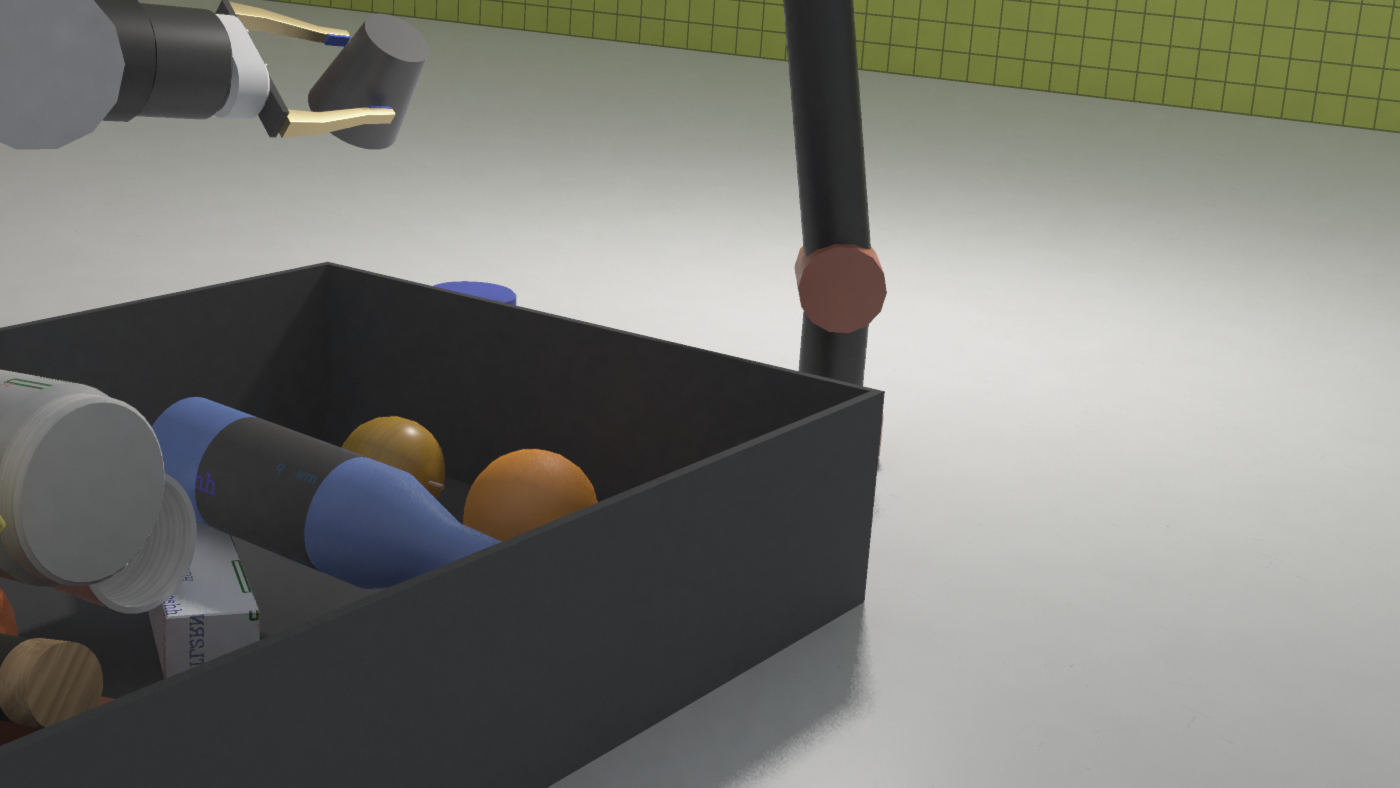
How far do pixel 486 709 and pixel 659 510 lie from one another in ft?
0.43

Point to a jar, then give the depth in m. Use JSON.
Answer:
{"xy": [73, 482], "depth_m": 0.784}

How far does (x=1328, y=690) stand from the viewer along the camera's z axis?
1007 mm

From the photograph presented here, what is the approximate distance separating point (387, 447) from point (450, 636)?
0.35 m

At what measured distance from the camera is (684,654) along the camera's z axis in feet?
3.04

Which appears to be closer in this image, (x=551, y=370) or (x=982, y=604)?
(x=982, y=604)

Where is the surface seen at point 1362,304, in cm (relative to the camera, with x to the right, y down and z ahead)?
(63.9, -8.6, 190.9)

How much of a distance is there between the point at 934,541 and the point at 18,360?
1.739 feet

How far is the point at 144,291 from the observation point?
64.42 inches

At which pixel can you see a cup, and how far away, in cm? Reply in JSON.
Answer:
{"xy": [373, 78], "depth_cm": 140.7}

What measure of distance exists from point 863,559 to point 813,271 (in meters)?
0.26

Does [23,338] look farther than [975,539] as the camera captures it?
No

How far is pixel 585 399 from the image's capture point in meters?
1.15

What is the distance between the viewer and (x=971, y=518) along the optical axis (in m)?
1.23

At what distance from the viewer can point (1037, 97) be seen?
3.31 meters

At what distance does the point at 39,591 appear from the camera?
1.01 meters

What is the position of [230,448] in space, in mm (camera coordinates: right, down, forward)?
(-232, 27, 977)

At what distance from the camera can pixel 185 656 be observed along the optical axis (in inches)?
35.75

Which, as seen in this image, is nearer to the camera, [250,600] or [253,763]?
[253,763]
